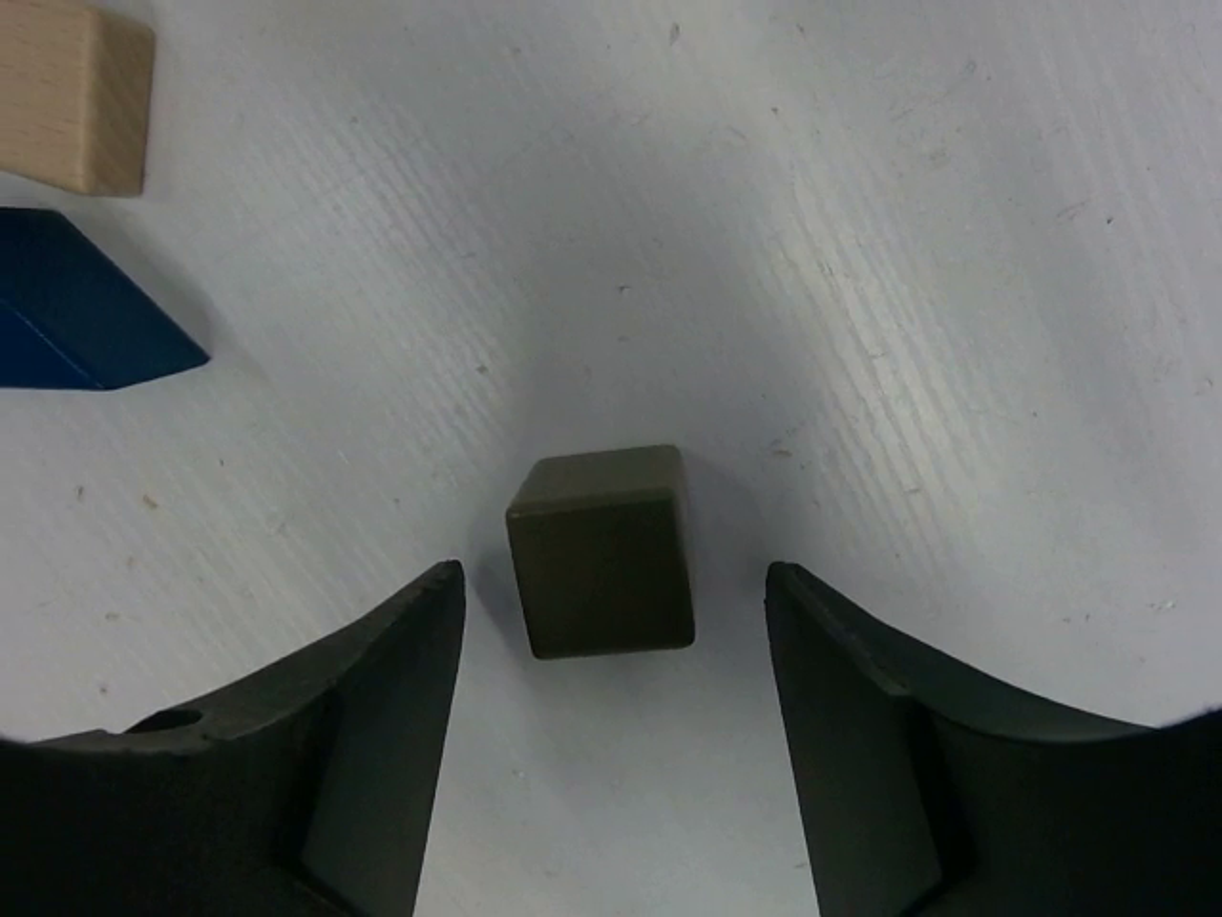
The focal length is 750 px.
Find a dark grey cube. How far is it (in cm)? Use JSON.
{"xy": [602, 551], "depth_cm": 12.4}
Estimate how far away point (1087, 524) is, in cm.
14.6
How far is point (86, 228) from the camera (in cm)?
14.6
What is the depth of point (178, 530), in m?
0.16
